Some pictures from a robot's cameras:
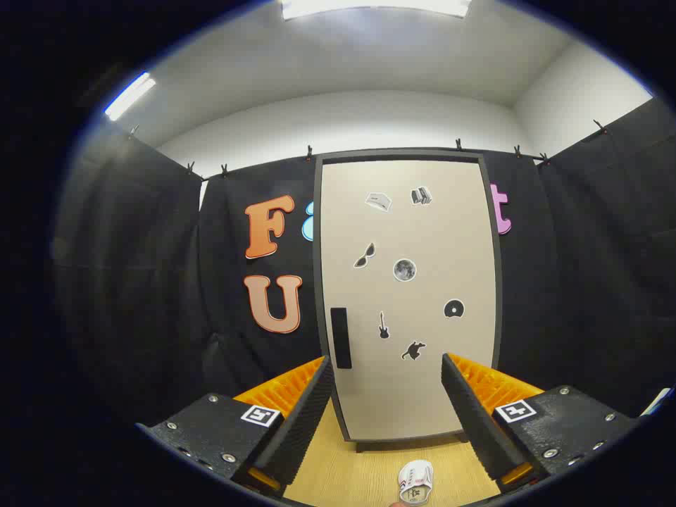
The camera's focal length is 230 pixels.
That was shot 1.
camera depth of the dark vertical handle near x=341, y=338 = 17.1 inches
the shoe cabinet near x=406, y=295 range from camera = 16.5 inches
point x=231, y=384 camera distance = 35.0 inches
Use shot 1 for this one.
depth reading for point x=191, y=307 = 36.8 inches
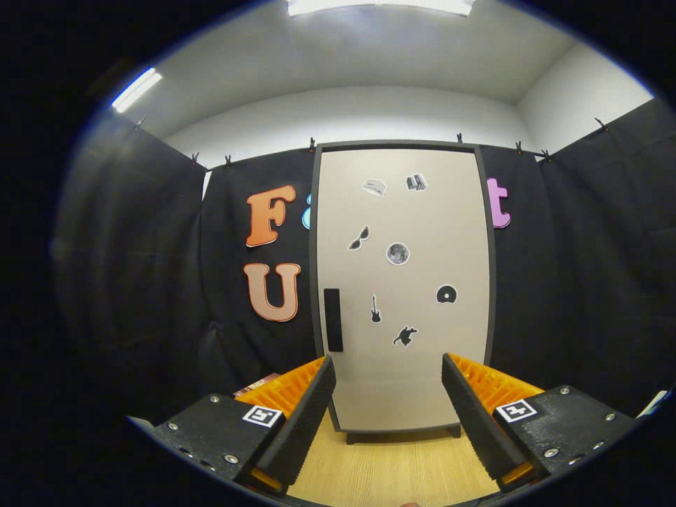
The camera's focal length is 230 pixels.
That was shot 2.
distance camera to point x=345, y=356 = 16.7 inches
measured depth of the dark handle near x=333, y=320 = 17.0 inches
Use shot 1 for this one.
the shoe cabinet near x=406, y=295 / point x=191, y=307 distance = 40.2 inches
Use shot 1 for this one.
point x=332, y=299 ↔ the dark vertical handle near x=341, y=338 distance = 3.6 inches
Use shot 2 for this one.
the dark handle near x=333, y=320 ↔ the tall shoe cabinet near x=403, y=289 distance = 6.0 inches
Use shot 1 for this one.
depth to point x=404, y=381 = 15.7 inches
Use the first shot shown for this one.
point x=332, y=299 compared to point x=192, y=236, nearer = Point x=332, y=299
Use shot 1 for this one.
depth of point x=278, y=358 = 37.3 inches
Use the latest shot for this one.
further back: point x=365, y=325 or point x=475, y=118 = Point x=475, y=118
